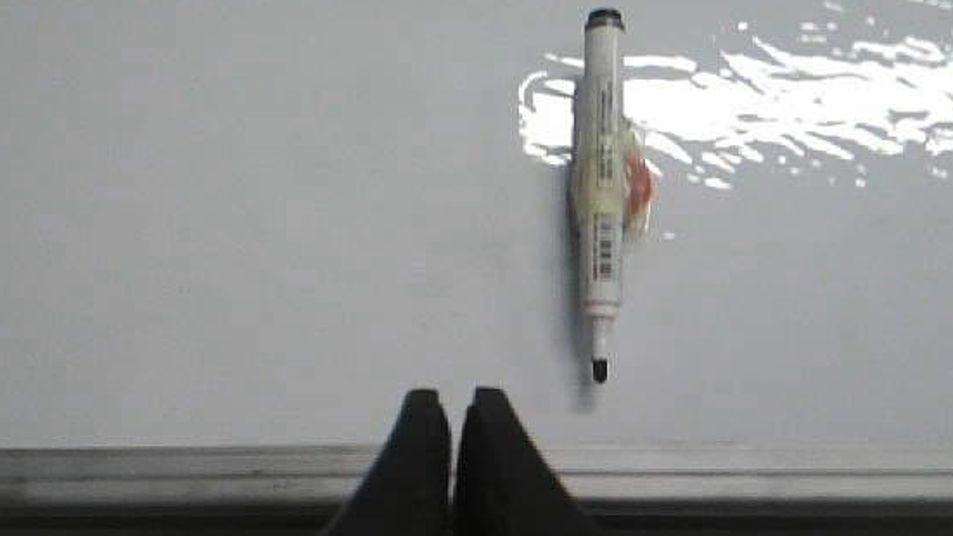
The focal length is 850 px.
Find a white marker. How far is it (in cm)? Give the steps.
Pixel: (601, 121)
Opposite edges: (595, 379), (604, 9)
Span in the image = sqrt((604 - 595)^2 + (379 - 9)^2) = 370 px
Real span ≈ 13.9 cm
Distance = focal length * real span / span in the image = 850 * 13.9 / 370 = 31.9 cm
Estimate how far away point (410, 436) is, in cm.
9.7
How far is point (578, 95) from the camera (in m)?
0.35
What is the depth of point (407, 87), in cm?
35.3
